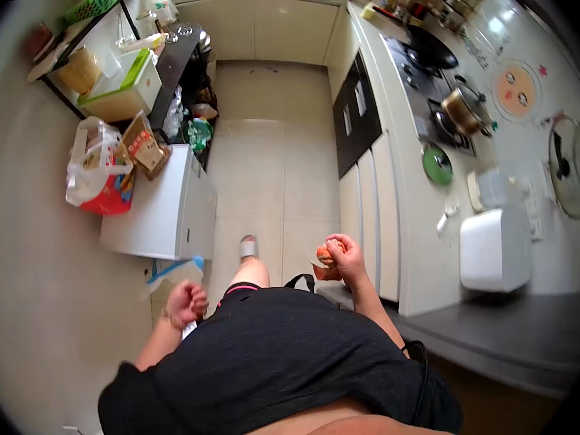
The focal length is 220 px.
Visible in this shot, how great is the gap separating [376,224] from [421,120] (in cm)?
47.4

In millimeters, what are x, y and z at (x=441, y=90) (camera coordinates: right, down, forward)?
(769, -621, 784)

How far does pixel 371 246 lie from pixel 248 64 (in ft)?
6.212

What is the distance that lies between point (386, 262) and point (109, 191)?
101.1 cm

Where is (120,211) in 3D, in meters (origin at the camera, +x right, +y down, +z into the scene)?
(-0.642, -0.020, 0.665)

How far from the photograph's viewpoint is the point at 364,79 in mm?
922

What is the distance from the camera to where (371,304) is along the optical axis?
1.325 feet

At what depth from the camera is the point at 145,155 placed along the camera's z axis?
667 mm

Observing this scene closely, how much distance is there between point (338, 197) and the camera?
1.381 meters

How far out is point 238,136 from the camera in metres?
1.514

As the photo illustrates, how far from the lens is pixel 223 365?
16.3 centimetres

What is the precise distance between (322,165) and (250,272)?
38.19 inches

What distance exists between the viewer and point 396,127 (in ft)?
2.289

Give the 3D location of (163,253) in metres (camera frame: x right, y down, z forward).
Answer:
(-0.488, 0.141, 0.756)

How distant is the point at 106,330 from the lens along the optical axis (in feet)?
3.116

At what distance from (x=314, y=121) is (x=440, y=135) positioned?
1.036m

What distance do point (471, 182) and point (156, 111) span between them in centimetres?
127.5

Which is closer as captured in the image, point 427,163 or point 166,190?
point 427,163

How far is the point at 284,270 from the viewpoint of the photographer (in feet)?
4.453
